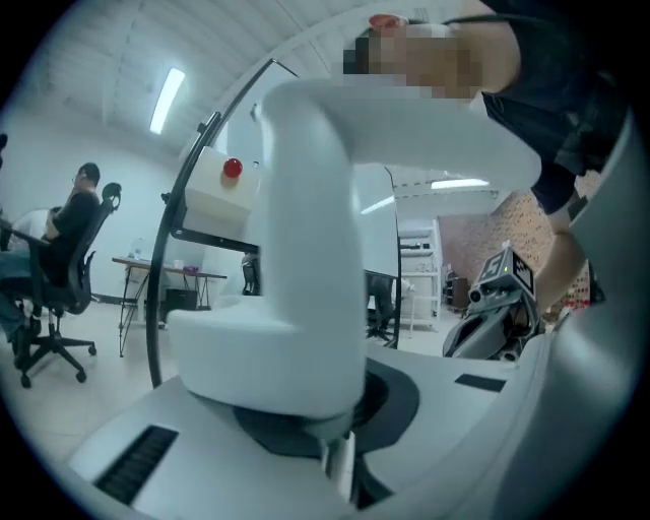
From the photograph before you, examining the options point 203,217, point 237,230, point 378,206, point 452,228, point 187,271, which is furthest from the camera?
point 452,228

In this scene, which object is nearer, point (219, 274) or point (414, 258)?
point (219, 274)

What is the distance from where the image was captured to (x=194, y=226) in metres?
0.255

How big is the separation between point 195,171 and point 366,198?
2.541ft

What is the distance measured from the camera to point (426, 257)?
2890 mm

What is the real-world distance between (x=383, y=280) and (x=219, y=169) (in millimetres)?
1901

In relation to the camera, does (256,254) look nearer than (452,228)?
Yes

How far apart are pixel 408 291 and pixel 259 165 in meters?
2.424

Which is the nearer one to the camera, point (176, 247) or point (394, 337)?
point (394, 337)

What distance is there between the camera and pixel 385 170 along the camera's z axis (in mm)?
1141

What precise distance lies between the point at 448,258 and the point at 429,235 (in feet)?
13.738

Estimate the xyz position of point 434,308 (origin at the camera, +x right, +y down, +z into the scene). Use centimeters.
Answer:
(329.1, 155.2, 368.7)

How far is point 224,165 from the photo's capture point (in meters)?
0.198

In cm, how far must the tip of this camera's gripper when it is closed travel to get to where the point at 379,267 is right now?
77.0

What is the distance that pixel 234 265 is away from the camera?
2907 millimetres

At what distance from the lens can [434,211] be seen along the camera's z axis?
3051 millimetres

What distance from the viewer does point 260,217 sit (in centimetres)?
36.2

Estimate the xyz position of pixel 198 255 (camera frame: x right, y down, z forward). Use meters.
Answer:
(-2.051, 0.018, 2.210)

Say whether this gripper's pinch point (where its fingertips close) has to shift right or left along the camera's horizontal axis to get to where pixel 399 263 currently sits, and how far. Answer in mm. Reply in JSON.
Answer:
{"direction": "right", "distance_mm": 598}

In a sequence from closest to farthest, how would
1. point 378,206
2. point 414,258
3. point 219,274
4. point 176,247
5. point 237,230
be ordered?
point 237,230, point 378,206, point 176,247, point 219,274, point 414,258

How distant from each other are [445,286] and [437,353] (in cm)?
496.2

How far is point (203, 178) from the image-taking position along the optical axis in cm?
18.8

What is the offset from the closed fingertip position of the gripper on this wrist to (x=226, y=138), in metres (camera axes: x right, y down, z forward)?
(-0.246, -0.351, 0.192)

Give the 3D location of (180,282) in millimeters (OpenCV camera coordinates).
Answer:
(-2099, 430, 1823)

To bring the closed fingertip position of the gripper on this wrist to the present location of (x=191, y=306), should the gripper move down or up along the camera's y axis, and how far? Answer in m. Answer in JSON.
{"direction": "down", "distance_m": 0.611}

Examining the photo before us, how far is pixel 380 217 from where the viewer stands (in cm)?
89.6

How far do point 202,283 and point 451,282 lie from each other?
21.916 feet
